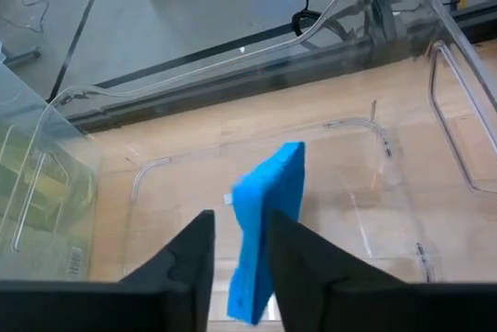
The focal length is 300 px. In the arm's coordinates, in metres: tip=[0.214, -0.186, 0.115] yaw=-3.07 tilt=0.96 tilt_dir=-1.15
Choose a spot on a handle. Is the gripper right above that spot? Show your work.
Handle: at (438, 47)
Going straight down, the gripper lands at: (302, 276)
Error right in the picture ~ 0.131 m
Error up in the picture ~ 0.159 m
Picture right, in the arm's axes = (cos(yaw), sin(yaw)) = (cos(-3.07), sin(-3.07)) = (-0.997, -0.072)
Picture up, in the arm's axes = (-sin(yaw), cos(yaw)) = (0.072, -0.997)
Move = error right * picture right + error up * picture up = 0.131 * (-0.997, -0.072) + 0.159 * (0.072, -0.997) = (-0.119, -0.168) m
New position = tip + move = (0.214, -0.186) + (-0.119, -0.168) = (0.095, -0.354) m
Length of the move = sqrt((-0.119)**2 + (-0.168)**2) = 0.206 m
Lined up (within 0.02 m)? 0.206 >= 0.02, so no
